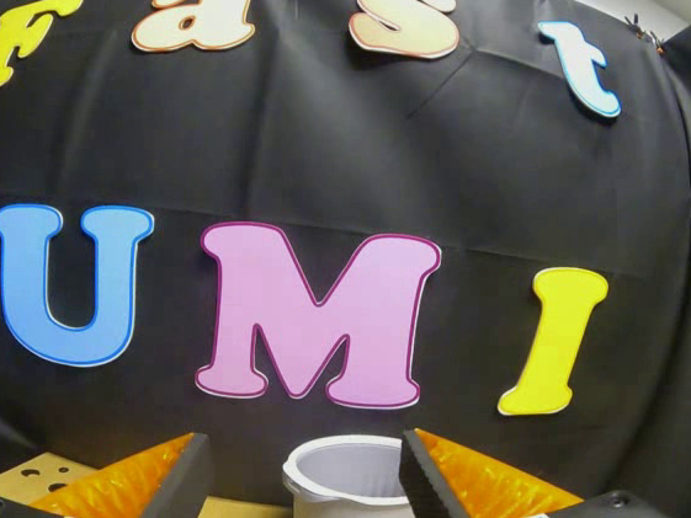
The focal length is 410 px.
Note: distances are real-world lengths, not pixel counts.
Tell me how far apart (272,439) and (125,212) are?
478 millimetres

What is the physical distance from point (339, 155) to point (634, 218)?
22.75 inches

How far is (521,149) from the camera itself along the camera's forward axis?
578mm

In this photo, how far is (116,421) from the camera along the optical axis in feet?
1.813

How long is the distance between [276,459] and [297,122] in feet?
2.017

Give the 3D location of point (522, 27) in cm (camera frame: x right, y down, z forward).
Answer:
(35.1, -49.5, 57.2)

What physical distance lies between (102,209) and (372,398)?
0.540 metres

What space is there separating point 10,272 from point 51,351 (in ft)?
0.579

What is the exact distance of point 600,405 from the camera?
634 millimetres

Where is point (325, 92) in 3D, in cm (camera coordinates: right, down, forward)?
(-2.4, -28.0, 53.9)

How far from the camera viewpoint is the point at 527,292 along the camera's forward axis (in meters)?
0.597

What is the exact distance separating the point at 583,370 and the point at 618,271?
21.9 centimetres

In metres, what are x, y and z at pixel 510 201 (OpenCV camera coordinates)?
(0.263, -0.104, 0.582)

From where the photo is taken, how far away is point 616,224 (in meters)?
0.604

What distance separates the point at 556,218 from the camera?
1.941 feet

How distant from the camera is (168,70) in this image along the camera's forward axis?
521mm

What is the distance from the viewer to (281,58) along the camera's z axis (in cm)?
53.0

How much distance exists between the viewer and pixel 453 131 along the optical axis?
22.31 inches
